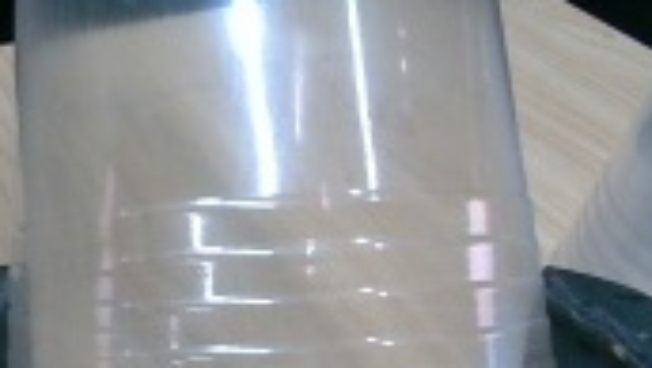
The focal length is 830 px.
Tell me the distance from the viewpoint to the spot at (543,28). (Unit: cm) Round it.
It's roughly 55 cm from the lens.

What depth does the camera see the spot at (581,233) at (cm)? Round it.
That's 17 cm.

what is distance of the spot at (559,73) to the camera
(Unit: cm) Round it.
Looks like 50 cm.

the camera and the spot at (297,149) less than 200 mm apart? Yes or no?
yes

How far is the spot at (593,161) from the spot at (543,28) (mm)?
My estimate is 144 mm.

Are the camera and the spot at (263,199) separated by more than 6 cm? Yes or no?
yes

